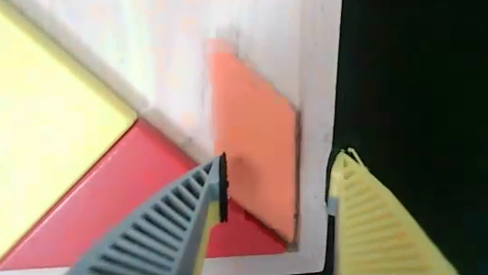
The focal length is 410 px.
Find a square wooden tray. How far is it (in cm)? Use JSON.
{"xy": [326, 30], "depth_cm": 12.3}
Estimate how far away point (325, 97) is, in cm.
12.9
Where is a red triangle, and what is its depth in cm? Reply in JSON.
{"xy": [122, 202], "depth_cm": 13.1}
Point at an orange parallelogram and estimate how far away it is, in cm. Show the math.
Pixel: (254, 140)
Endpoints: (214, 142), (297, 139)
Size in pixels = √((297 − 214)² + (142 − 139)²) = 83 px
Real size ≈ 2.7 cm
Distance = focal length × real size ÷ size in pixels = 410 × 2.7 ÷ 83 = 13.3 cm
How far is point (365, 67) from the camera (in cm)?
13.0
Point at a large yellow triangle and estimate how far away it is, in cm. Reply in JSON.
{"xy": [32, 111], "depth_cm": 12.2}
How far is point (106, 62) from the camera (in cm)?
12.1
